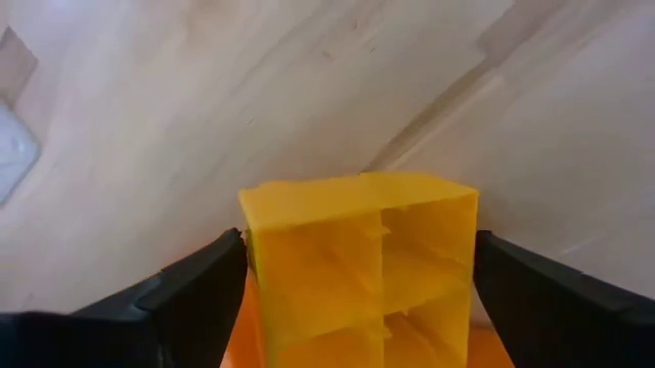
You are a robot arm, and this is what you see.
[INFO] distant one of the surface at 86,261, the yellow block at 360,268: The surface at 86,261.
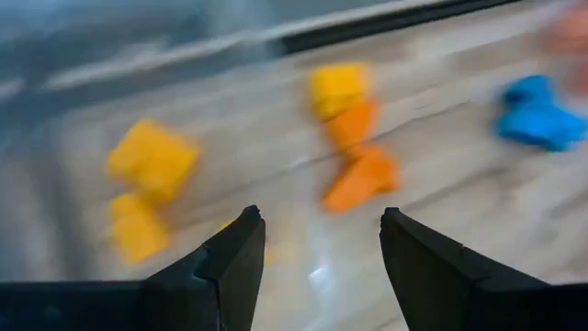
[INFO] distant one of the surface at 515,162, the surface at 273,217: The surface at 515,162.
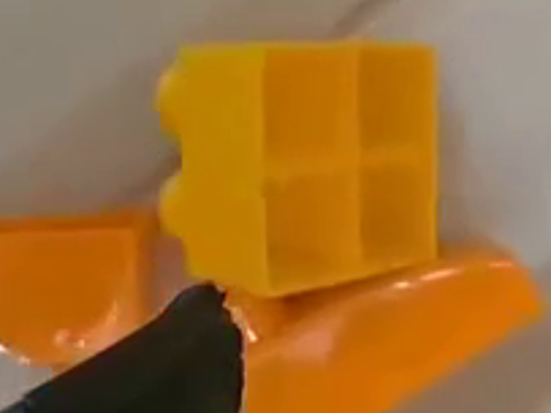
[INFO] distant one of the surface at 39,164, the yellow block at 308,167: The surface at 39,164.
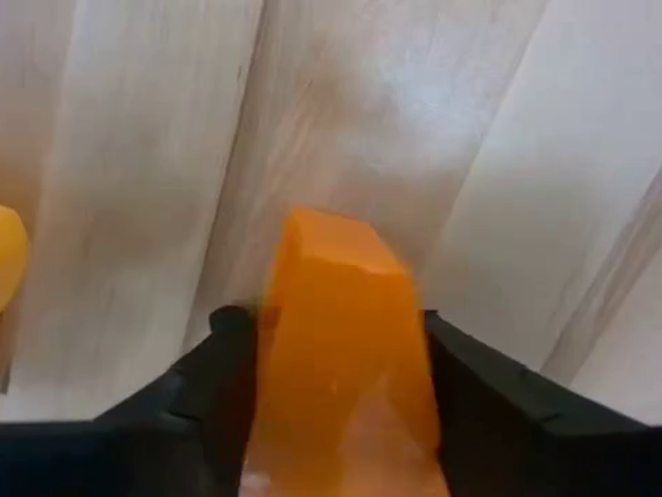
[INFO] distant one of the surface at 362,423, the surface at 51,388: The surface at 51,388.
